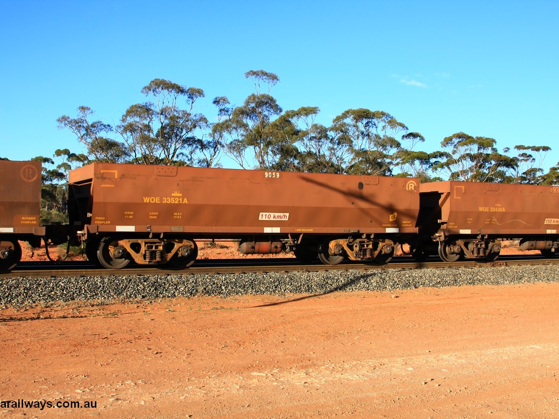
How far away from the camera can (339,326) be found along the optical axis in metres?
8.27

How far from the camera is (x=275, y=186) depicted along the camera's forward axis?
1500 centimetres

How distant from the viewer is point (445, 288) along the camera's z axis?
13734mm

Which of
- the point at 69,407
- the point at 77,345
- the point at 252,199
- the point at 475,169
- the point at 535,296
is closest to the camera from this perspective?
the point at 69,407

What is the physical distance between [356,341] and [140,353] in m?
2.99

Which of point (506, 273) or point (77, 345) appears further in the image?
point (506, 273)

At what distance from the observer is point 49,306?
32.5 ft

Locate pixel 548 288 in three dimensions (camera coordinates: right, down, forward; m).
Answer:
(7.31, 2.15, 13.91)

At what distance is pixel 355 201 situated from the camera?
52.3ft

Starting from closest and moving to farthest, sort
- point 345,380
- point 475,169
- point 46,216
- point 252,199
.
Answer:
point 345,380, point 252,199, point 46,216, point 475,169

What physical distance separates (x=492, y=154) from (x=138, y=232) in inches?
1785

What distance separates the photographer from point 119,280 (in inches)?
460

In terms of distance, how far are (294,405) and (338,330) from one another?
329 cm

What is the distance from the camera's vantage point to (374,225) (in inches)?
641

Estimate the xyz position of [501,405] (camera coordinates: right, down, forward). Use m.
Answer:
(2.14, 1.88, 4.93)

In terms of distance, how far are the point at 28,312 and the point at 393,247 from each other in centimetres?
1127

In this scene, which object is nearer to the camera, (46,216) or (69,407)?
(69,407)

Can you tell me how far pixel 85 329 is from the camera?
7.66m

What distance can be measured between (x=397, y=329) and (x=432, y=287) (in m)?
6.04

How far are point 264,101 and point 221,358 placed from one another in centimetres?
3734

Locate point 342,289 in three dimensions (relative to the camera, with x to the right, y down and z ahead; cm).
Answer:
(160, 201, 1281)

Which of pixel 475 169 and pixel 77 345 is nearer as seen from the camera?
pixel 77 345

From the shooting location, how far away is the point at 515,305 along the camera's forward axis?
1069 centimetres
